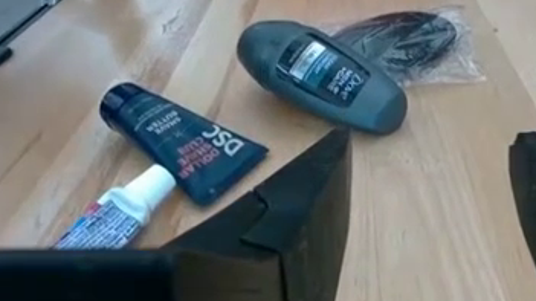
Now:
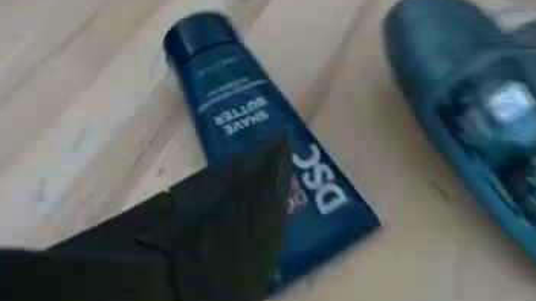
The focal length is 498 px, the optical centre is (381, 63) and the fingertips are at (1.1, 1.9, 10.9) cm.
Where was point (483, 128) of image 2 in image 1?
[304, 69]
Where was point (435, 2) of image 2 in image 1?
[263, 27]
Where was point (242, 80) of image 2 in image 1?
[158, 106]
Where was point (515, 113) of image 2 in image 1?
[318, 55]
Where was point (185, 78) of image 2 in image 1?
[120, 122]
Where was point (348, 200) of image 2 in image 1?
[244, 143]
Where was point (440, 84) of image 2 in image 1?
[273, 60]
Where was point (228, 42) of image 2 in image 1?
[143, 92]
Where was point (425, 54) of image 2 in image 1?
[260, 50]
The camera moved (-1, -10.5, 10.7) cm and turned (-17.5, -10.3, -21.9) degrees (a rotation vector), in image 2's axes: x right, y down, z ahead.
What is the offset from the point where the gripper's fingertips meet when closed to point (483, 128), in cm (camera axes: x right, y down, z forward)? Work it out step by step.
Match in image 1: (304, 69)
Lens distortion: small
With the camera's turn undone = (304, 69) rotated by (17.5, 10.3, 21.9) degrees = (424, -97)
Parallax in y = -97 - 128 = -225 px
Pixels from centre = -97 - 63 = -160 px
Depth = (focal length × move down - pixels from centre × move ahead) / parallax = (498 × (-10.5) - (-160) × 10.7) / (-225) = (-5229 - (-1712)) / (-225) = -3517 / (-225) = 15.6 cm
Right of the camera = (x - centre x) × depth / focal length = (483 - 381) × 15.6 / 498 = 3.2 cm
Down from the camera = (y - centre y) × depth / focal length = (128 - 63) × 15.6 / 498 = 2.0 cm
Offset = (right, down, depth) - fingertips = (3.2, 2.0, 15.6) - (1.1, 1.9, 10.9) = (2.1, 0.1, 4.7) cm
Is that point where the fingertips would close? no
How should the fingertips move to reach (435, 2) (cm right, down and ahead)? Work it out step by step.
Match in image 1: (263, 27)
Lens distortion: small
With the camera's turn undone = (263, 27) rotated by (17.5, 10.3, 21.9) degrees = (401, -156)
Parallax in y = -156 - 2 = -158 px
Pixels from centre = -156 - 63 = -219 px
Depth = (focal length × move down - pixels from centre × move ahead) / parallax = (498 × (-10.5) - (-219) × 10.7) / (-158) = (-5229 - (-2343.3)) / (-158) = -2885.7 / (-158) = 18.3 cm
Right of the camera = (x - centre x) × depth / focal length = (435 - 381) × 18.3 / 498 = 2.0 cm
Down from the camera = (y - centre y) × depth / focal length = (2 - 63) × 18.3 / 498 = -2.2 cm
Offset = (right, down, depth) - fingertips = (2.0, -2.2, 18.3) - (1.1, 1.9, 10.9) = (0.9, -4.1, 7.4) cm
Is that point where the fingertips would close? no
